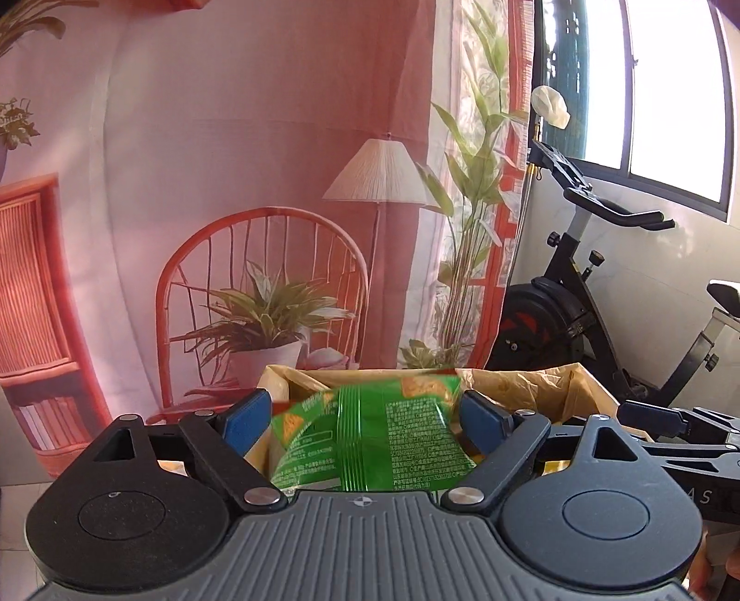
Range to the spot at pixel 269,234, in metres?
Somewhere near 0.527 metres.
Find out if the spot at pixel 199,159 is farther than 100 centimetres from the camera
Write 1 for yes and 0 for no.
0
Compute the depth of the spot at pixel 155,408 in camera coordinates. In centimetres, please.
Somewhere near 52.3 centimetres.
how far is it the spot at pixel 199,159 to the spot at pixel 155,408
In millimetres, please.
roughly 426 millimetres
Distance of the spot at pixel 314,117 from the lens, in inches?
About 19.1 inches from the camera.
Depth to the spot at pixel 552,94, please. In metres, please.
The depth is 1.119 metres.
